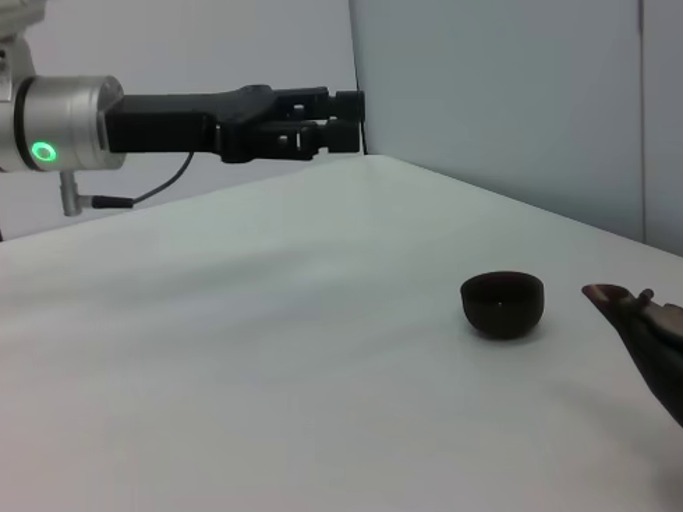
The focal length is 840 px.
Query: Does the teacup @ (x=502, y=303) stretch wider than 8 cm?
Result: no
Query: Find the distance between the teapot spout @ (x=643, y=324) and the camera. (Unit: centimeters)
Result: 34.0
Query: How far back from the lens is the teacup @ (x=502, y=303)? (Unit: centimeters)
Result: 50.9
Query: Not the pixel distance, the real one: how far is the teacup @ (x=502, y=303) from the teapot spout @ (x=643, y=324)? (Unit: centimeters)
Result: 17.1
